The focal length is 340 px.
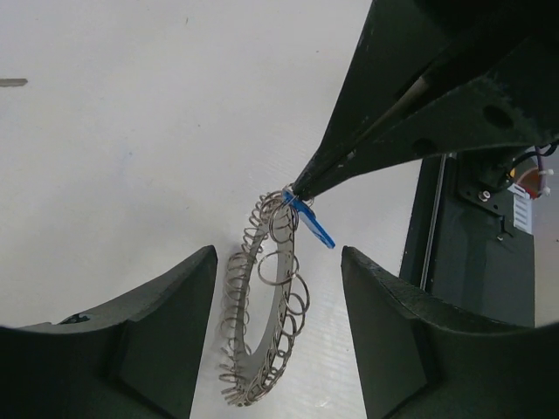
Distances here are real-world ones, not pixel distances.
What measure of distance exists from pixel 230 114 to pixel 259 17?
7.00 inches

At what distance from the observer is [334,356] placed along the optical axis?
308 millimetres

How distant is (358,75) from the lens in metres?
0.110

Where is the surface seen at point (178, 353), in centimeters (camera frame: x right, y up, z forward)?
(-3.0, -4.1, 10.0)

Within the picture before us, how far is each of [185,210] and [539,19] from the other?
0.297 metres

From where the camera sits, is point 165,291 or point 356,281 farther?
point 356,281

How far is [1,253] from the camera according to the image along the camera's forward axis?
10.65 inches

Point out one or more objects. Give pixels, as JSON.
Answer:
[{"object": "keyring", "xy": [262, 323]}]

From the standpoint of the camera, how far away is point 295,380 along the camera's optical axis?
29.1 cm

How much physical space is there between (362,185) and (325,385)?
21.4 cm

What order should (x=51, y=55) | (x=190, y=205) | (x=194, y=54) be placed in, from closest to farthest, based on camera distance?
(x=190, y=205) → (x=51, y=55) → (x=194, y=54)

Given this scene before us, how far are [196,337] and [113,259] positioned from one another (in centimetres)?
20.7

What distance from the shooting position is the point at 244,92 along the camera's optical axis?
40.4 cm

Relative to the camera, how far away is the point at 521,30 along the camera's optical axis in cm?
7.4

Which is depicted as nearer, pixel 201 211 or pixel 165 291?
pixel 165 291

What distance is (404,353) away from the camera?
77mm

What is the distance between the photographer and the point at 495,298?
375 millimetres

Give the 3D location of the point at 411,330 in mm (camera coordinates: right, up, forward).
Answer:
(28, -25, 73)
